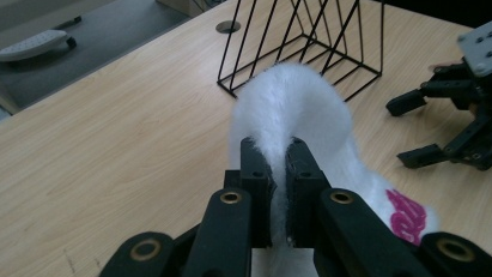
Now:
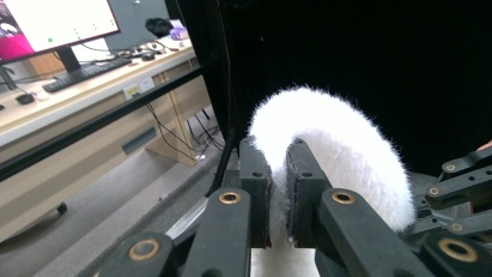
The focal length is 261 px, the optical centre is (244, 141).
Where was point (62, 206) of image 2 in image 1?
[71, 40]
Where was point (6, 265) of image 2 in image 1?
[25, 81]
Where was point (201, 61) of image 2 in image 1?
out of view
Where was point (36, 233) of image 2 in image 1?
[49, 61]
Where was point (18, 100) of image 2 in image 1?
out of view
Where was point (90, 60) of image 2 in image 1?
out of view
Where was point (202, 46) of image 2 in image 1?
out of view
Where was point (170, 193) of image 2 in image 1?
hidden
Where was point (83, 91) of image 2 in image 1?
out of view
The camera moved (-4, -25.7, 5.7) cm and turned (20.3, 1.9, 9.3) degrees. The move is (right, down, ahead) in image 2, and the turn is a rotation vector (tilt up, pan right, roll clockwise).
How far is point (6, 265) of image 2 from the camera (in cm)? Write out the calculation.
Match in image 1: (25, 81)
Lens distortion: small
Without the rotation = (25, 81) rotated by (-20.3, -1.9, -9.3) degrees = (9, 212)
Shift in y = 212 - 265 = -53 px
Pixels from centre = 212 - 141 = 71 px
Depth = (focal length * move down - pixels from centre * move ahead) / shift = (261 * (-25.7) - 71 * 5.7) / (-53) = (-6707.7 - 404.7) / (-53) = -7112.4 / (-53) = 134.2 cm
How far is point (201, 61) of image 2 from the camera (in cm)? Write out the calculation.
Match in image 1: out of view, so can't triangulate
Estimated depth ~ 126.9 cm
